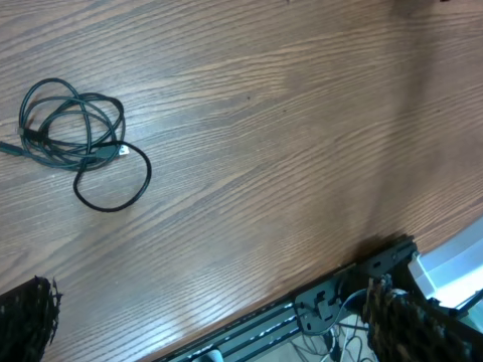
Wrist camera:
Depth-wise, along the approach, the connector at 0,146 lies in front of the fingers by 0.303 meters.
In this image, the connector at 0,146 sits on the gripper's left.
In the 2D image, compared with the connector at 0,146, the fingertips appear lower.
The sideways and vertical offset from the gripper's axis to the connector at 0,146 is 0.262 meters to the left and 0.063 meters down.
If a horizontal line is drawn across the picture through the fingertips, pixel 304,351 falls below it.
